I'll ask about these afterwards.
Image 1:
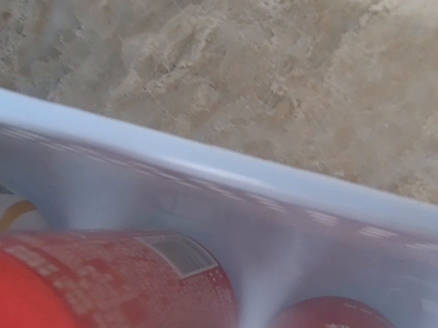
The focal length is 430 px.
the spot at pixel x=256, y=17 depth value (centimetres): 18.2
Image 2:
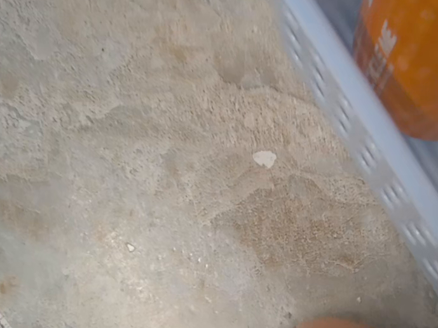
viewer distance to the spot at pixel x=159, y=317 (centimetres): 18.7
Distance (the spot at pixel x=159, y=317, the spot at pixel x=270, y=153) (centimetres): 8.1
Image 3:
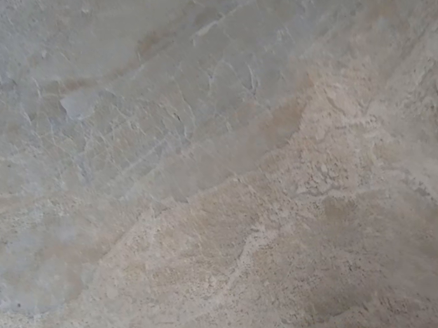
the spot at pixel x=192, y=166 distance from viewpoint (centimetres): 21.2
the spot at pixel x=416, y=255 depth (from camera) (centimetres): 17.3
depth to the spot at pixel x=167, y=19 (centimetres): 23.9
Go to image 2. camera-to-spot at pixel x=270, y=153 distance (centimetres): 18.7
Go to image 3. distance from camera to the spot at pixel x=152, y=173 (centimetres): 21.5
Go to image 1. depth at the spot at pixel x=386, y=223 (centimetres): 8.3
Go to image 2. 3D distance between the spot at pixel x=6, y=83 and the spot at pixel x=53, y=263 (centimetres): 7.5
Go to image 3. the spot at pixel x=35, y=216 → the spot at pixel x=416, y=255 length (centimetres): 17.6
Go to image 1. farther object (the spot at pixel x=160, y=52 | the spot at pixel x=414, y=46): spot at pixel x=160, y=52
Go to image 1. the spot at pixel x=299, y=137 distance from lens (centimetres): 17.1
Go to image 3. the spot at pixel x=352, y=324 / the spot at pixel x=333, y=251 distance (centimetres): 3.1
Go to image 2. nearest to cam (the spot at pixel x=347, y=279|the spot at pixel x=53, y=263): spot at pixel x=347, y=279
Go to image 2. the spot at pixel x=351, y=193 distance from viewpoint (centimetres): 17.6
